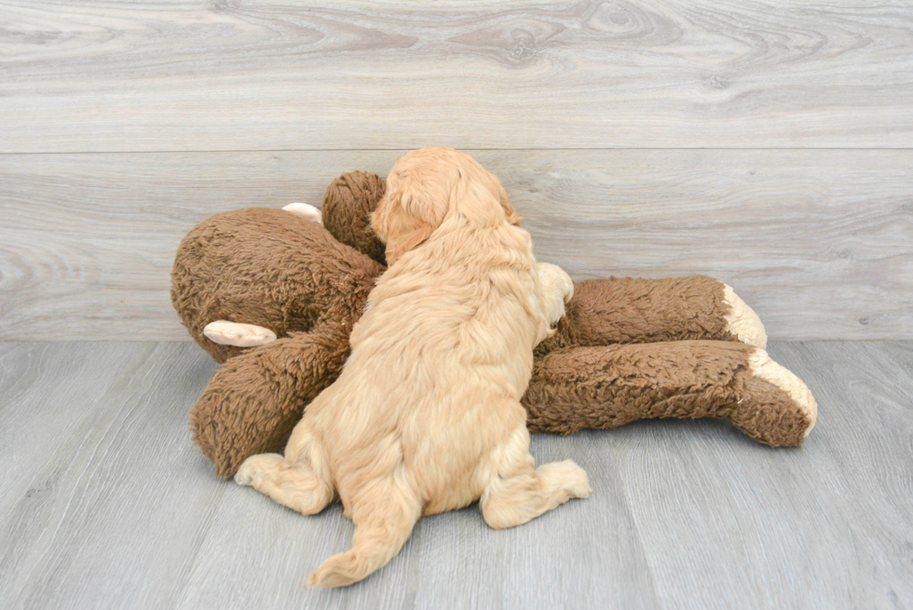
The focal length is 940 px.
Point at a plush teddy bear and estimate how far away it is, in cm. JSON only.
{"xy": [577, 372], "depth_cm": 87.1}
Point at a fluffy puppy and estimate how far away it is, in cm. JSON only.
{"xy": [432, 376], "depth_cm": 76.1}
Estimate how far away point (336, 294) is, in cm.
87.2
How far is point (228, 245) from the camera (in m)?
0.882
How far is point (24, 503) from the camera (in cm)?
81.3
